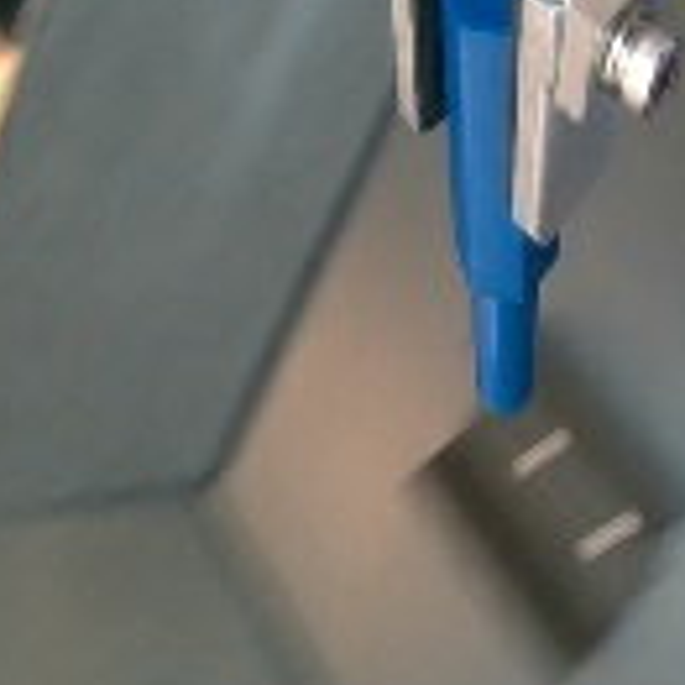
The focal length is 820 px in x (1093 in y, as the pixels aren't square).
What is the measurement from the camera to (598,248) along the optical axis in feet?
1.435

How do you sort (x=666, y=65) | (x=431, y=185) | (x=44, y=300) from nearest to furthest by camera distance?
(x=666, y=65) < (x=431, y=185) < (x=44, y=300)

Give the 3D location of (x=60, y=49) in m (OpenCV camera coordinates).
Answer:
(-0.174, -0.137, 0.529)

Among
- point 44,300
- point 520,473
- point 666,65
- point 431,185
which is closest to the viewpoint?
point 666,65

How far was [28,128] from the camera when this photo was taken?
545mm

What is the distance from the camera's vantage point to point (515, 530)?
44.2 centimetres

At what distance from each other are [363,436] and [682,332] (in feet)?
0.701

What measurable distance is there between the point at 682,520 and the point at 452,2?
332 mm

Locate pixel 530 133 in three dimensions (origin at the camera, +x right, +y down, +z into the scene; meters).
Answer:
(0.029, -0.024, 0.121)

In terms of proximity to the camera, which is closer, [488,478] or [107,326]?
[488,478]

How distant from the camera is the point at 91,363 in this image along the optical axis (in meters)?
0.592

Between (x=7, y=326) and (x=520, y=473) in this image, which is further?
(x=7, y=326)

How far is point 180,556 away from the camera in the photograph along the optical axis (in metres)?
0.600

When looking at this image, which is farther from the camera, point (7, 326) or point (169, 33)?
point (7, 326)

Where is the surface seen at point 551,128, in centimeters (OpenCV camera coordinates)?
(3.1, -2.4, 11.8)

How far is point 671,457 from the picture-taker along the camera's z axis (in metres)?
0.407

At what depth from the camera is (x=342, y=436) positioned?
0.547 m

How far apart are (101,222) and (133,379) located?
8.6cm

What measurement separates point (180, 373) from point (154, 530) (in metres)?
0.090

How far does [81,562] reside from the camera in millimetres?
606

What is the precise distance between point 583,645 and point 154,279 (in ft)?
1.090

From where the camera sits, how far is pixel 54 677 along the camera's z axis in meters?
0.566

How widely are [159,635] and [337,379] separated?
0.578ft
